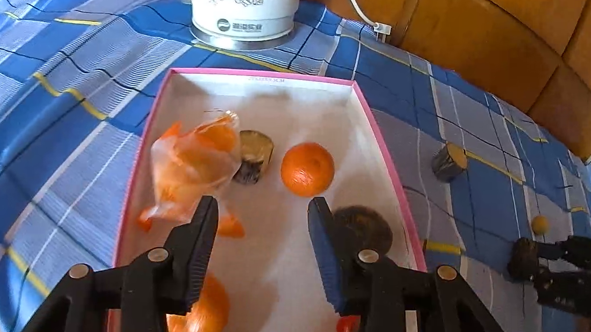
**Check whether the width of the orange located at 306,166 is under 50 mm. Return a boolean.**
true

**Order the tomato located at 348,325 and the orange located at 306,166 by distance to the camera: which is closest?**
the tomato

